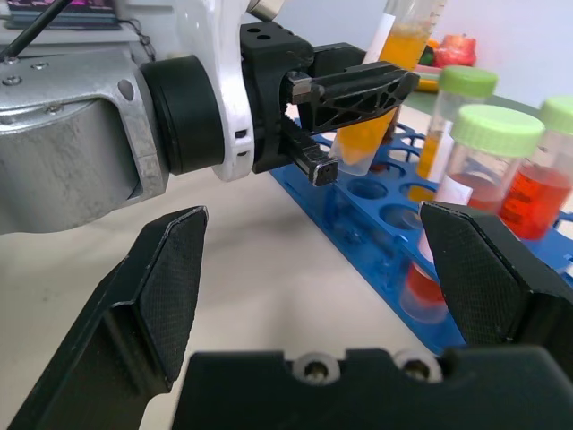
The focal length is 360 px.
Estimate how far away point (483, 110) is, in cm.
15.3
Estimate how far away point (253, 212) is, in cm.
28.2
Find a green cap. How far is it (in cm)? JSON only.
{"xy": [502, 132], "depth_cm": 14.1}
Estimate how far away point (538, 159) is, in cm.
17.9
